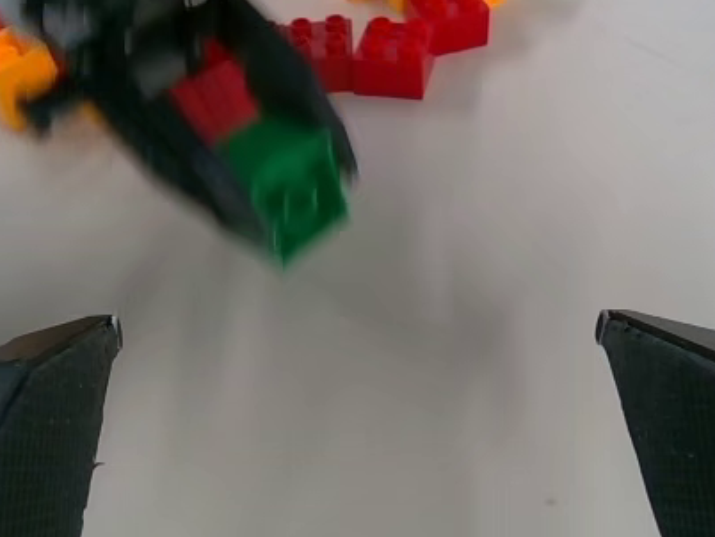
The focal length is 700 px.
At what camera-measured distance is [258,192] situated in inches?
7.44

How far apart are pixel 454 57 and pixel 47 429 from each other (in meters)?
0.287

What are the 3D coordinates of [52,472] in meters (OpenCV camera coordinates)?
(-0.033, 0.022, 0.075)

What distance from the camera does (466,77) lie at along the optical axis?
1.037ft

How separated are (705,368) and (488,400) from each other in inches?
5.15

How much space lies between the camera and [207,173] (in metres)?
0.190

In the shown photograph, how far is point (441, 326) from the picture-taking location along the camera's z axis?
225 mm

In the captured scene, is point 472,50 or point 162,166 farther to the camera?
point 472,50

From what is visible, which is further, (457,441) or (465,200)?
(465,200)

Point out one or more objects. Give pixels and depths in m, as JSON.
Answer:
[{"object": "green block", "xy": [292, 185], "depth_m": 0.197}]

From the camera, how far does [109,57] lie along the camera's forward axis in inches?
7.86

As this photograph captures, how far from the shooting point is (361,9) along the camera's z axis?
1.184 feet

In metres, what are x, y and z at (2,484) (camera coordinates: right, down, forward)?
(-0.033, 0.020, 0.064)

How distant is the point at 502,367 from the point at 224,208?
0.310 feet

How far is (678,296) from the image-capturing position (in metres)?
0.223

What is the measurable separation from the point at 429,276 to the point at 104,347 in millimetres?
156

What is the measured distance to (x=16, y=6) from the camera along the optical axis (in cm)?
20.0
